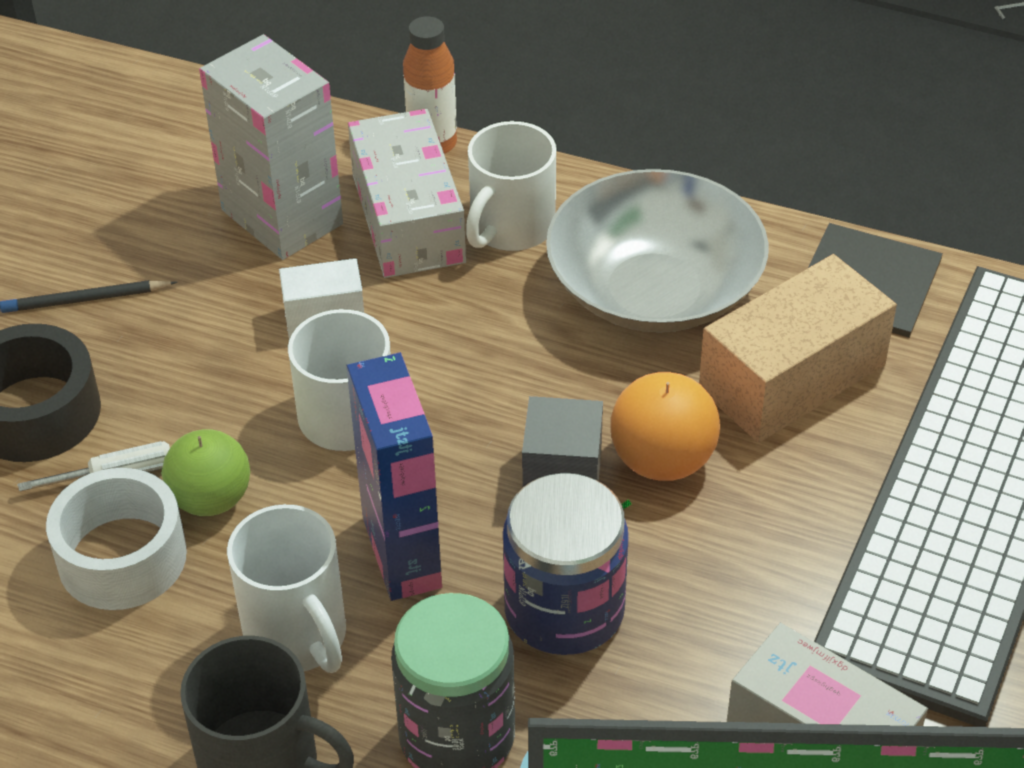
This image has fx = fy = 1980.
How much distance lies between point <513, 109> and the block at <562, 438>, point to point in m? 1.37 m
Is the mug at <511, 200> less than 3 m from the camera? yes
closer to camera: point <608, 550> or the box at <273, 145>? point <608, 550>
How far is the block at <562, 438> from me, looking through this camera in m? 1.48 m
